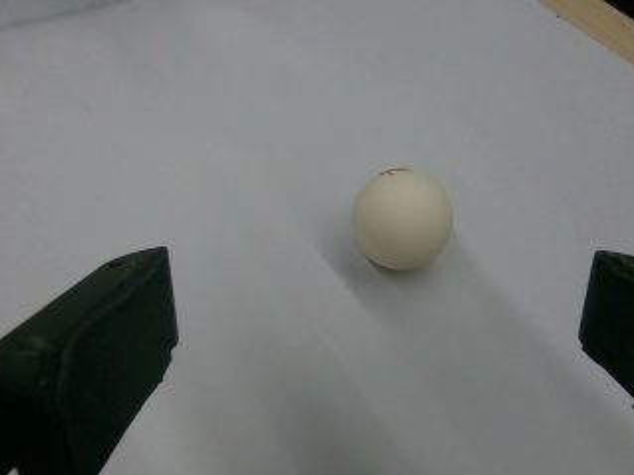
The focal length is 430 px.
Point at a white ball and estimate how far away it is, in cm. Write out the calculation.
Position in the image: (402, 205)
Edges: (352, 219), (452, 219)
Span in pixels = 452 - 352 = 100 px
True span ~ 3.7 cm
Depth = focal length * true span / span in pixels = 430 * 3.7 / 100 = 15.9 cm
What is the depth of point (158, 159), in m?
0.195
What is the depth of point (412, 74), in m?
0.246
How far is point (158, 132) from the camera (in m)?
0.204
